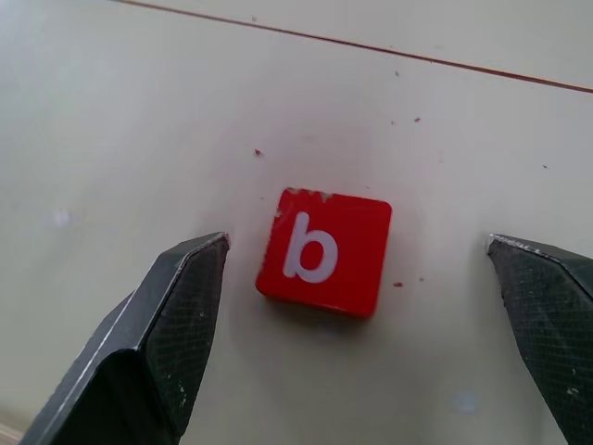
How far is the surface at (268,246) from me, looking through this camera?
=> 3.8 in
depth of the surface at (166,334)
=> 2.5 in
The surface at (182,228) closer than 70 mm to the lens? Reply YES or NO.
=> NO
